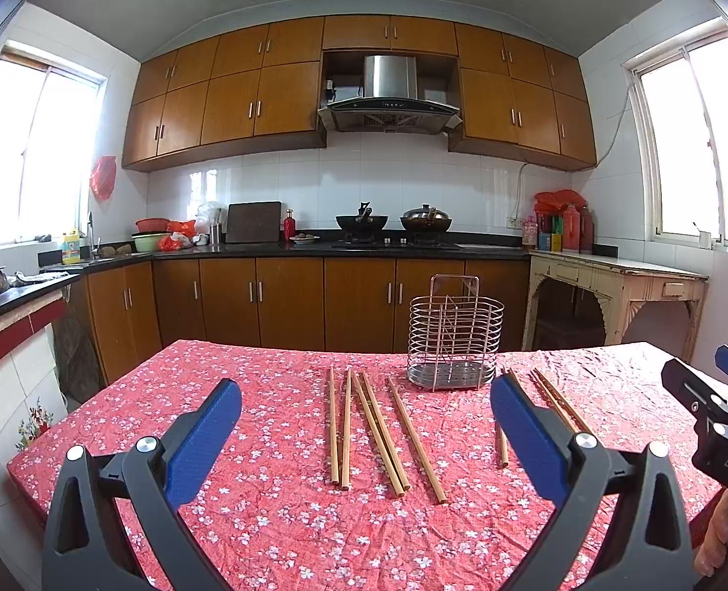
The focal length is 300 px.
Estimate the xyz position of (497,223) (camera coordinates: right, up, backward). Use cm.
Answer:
(99.5, 53.3, -204.6)

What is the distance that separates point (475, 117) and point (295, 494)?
6.575 ft

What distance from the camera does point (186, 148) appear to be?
161.7 centimetres

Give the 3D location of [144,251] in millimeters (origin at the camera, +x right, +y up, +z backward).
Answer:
(-1634, 325, -1783)

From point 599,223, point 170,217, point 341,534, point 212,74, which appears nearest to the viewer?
point 341,534

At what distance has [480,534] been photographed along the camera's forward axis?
7.10 inches

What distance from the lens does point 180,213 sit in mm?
2059

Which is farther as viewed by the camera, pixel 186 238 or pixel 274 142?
pixel 186 238

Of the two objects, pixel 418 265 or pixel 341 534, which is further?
pixel 418 265

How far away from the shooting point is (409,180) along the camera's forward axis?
2.000 m

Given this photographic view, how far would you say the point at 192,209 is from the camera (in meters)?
2.054

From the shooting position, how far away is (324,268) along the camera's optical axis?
61.40 inches

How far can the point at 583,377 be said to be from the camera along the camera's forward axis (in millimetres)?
440

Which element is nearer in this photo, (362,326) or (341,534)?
(341,534)

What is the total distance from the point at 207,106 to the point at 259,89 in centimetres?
39.4

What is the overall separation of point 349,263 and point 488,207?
1.201 metres

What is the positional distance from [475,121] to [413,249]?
946mm

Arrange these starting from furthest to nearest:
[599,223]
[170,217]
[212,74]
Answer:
[170,217] > [599,223] > [212,74]

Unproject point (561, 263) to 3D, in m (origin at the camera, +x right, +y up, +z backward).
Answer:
(0.911, 0.144, -1.166)

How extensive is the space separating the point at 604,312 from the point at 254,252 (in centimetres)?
167.7

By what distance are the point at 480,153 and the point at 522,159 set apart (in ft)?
1.169

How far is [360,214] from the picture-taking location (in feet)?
5.391

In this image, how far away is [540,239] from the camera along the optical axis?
1909mm
